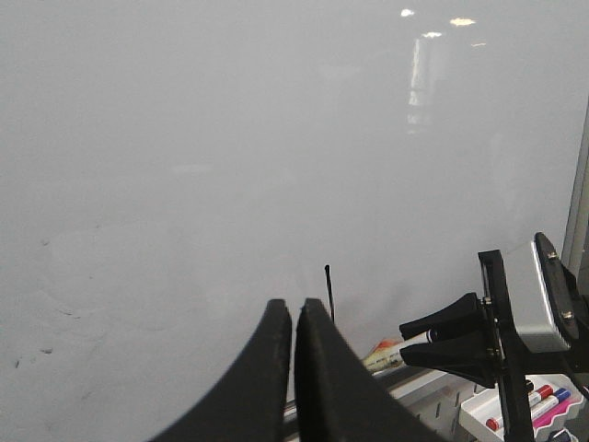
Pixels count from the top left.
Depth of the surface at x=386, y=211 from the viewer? 44.1 centimetres
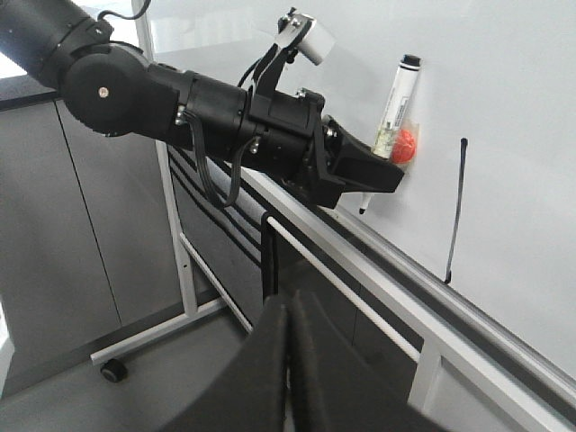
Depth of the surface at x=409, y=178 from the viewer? 37.1 centimetres
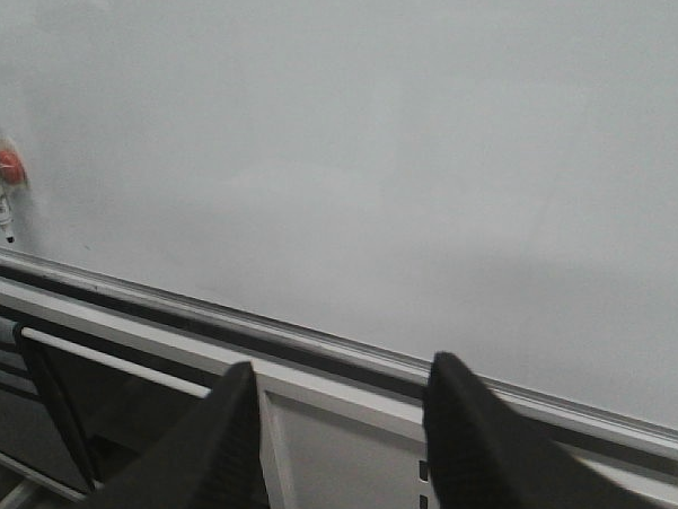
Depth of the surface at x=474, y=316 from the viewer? 32.0 centimetres
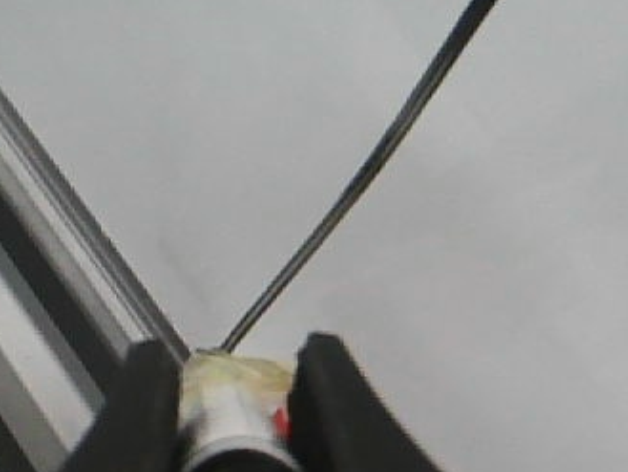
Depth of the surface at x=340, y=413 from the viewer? 9.3 centimetres
